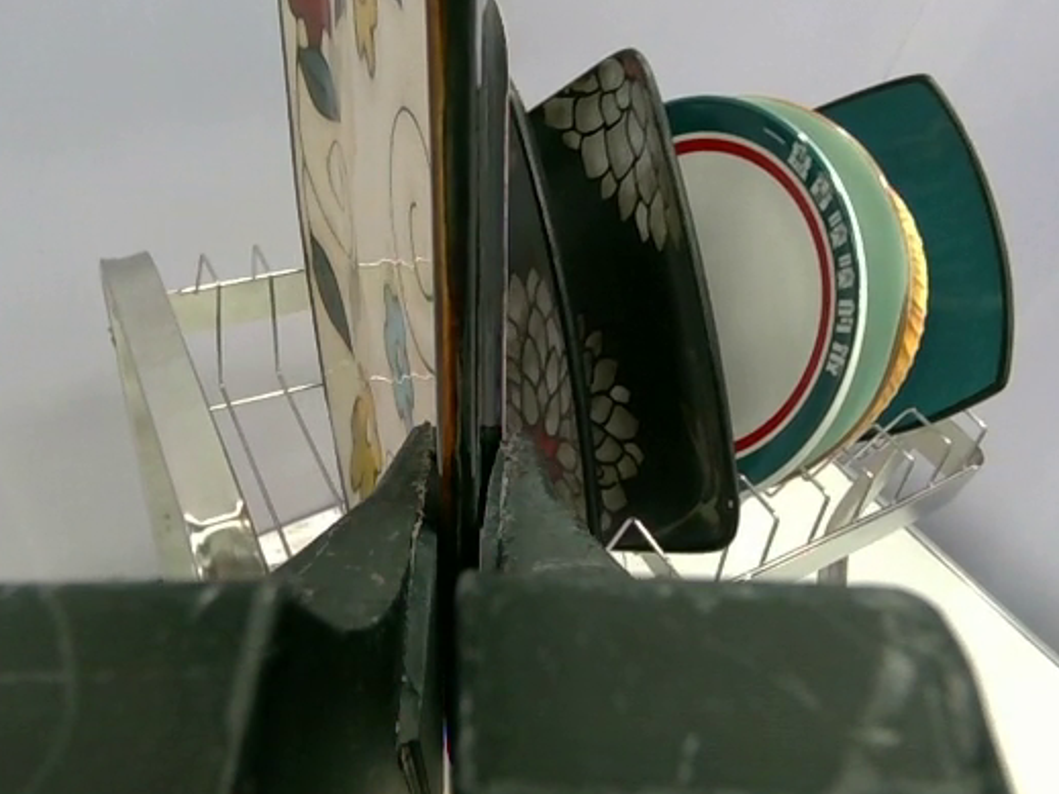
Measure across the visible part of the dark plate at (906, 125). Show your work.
Real span: about 17.4 cm
Edges: (894, 79), (957, 410)
Span in pixels = sqrt((957 - 894)^2 + (410 - 79)^2) = 337 px
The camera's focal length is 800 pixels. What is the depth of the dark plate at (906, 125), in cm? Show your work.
Depth = focal length * real span / span in pixels = 800 * 17.4 / 337 = 41.3 cm
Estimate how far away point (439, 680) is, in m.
0.094
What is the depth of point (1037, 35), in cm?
69.1
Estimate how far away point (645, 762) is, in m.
0.030
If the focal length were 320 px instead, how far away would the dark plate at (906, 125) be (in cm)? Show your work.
Depth = focal length * real span / span in pixels = 320 * 17.4 / 337 = 16.5 cm
